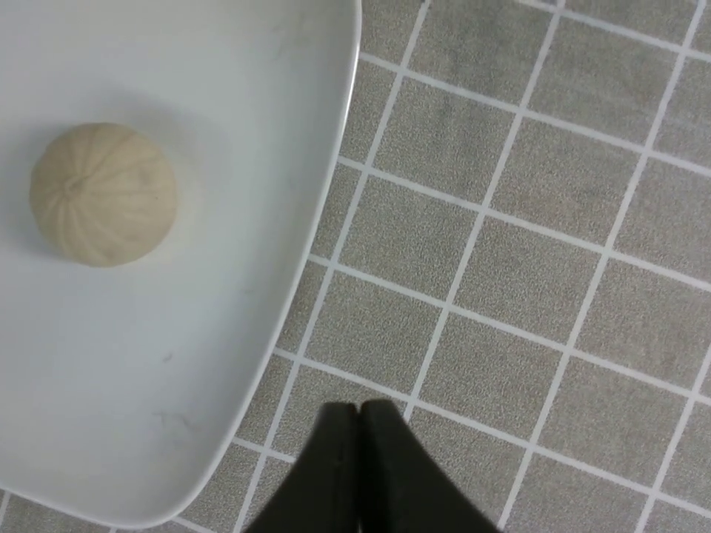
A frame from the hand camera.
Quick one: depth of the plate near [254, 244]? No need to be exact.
The estimated depth of the plate near [254, 244] from the camera is 0.27 m.
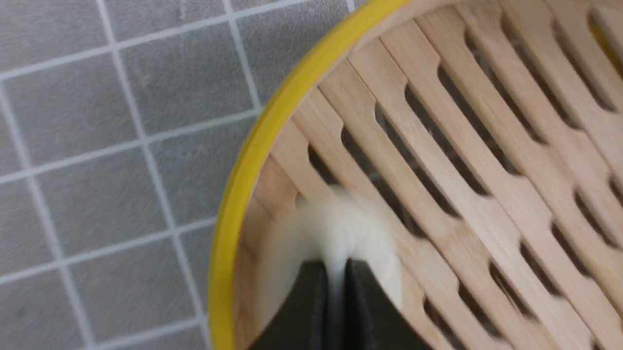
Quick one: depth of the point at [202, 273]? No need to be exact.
The estimated depth of the point at [202, 273] from the camera is 0.20 m.
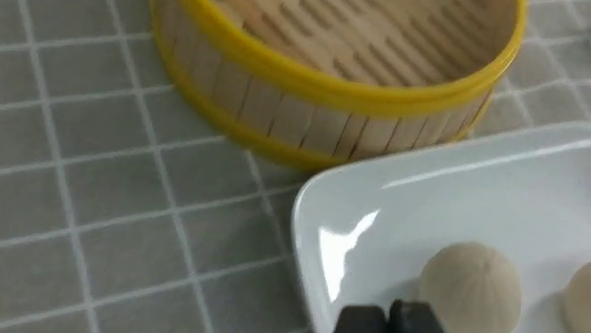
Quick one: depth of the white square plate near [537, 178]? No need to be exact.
The estimated depth of the white square plate near [537, 178] from the camera is 0.49 m.
